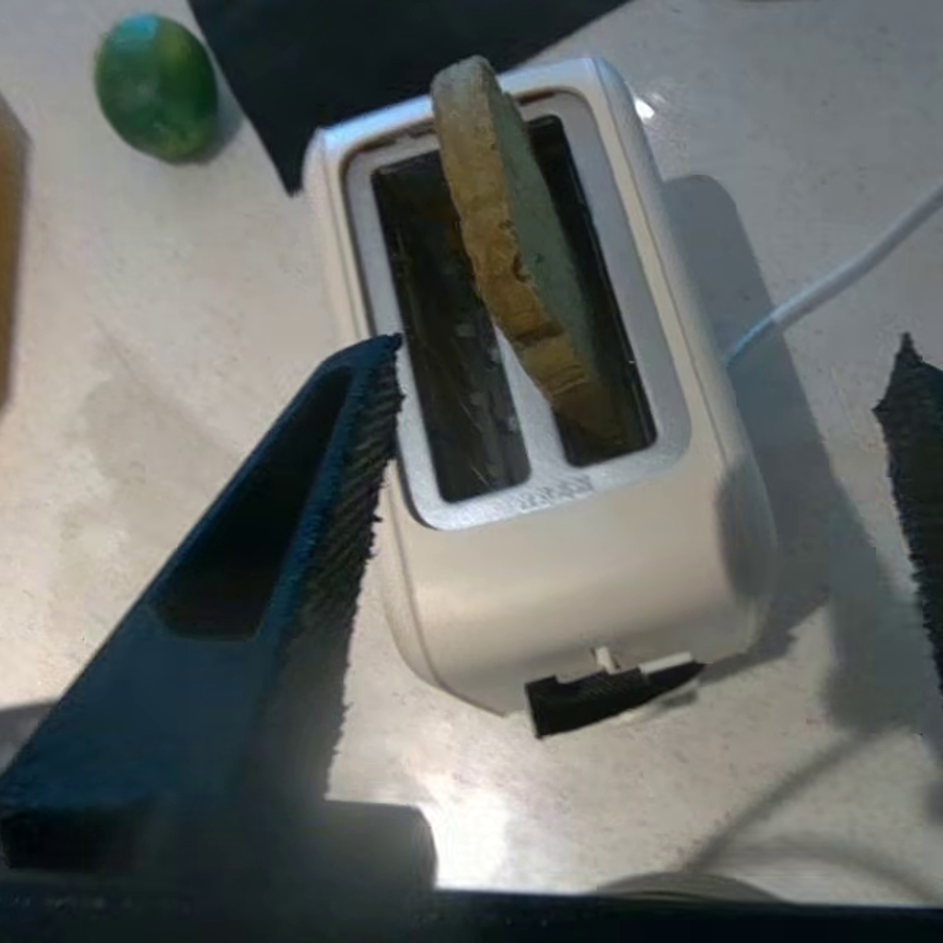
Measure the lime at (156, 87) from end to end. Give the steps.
Actual span ≈ 7.3 cm
Opposite edges: (156, 15), (156, 156)
Span in pixels = 156 − 15 = 141 px
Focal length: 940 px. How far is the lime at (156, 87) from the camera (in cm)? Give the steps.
Distance from the camera = focal length × actual span / span in pixels = 940 × 7.3 / 141 = 48.7 cm
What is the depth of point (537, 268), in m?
0.274
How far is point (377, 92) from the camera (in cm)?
52.1
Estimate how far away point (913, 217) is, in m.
0.494
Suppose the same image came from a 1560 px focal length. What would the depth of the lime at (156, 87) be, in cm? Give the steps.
Distance from the camera = focal length × actual span / span in pixels = 1560 × 7.3 / 141 = 80.8 cm
